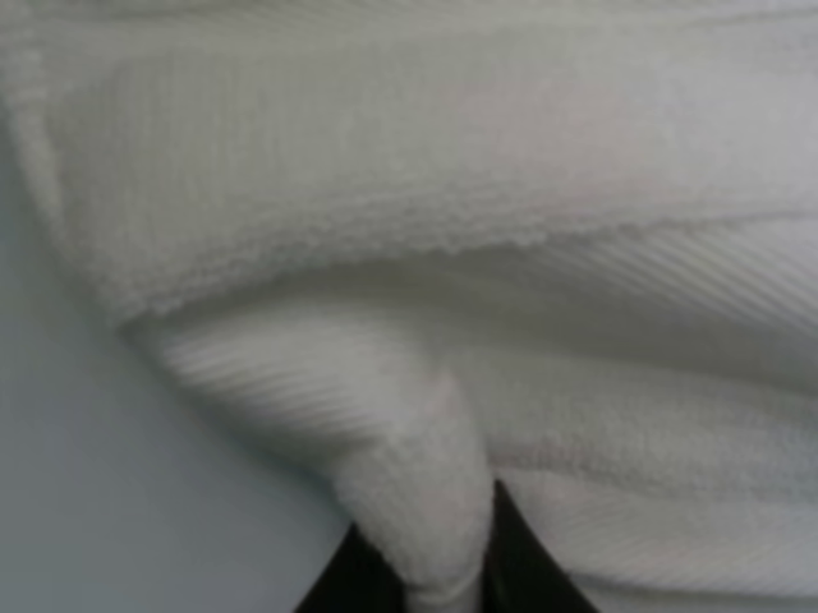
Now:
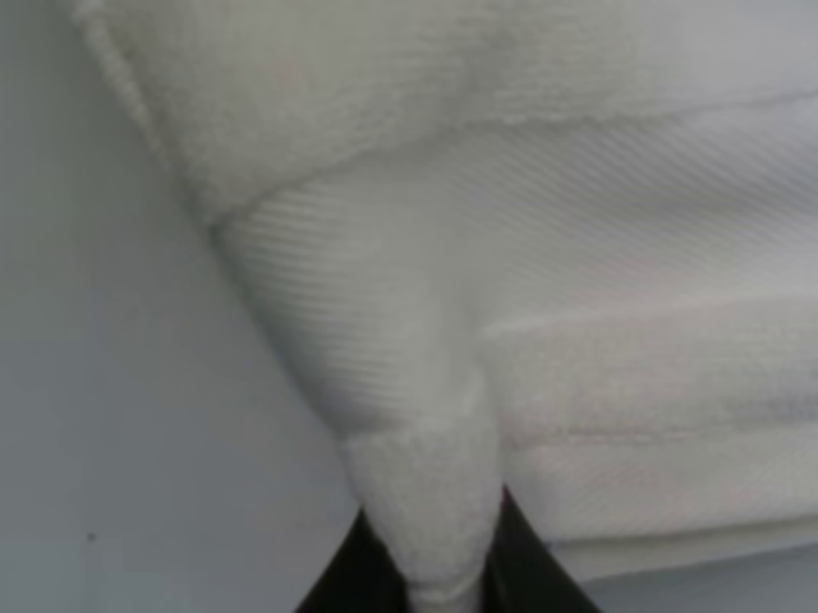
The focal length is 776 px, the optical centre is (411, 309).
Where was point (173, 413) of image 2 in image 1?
out of view
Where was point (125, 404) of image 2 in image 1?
out of view
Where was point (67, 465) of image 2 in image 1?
out of view
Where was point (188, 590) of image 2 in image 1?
out of view
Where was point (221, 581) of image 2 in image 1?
out of view
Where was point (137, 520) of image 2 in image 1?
out of view
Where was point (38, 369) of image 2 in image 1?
out of view
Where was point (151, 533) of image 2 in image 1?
out of view
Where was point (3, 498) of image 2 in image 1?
out of view
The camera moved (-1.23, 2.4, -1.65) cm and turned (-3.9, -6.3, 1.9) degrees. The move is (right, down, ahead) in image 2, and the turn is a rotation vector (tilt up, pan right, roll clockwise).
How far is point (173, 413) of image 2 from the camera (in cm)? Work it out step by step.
In image 1: out of view, so can't triangulate
Depth ≈ 15.8 cm
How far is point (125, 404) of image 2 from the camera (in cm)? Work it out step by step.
In image 1: out of view, so can't triangulate
Depth ≈ 15.8 cm
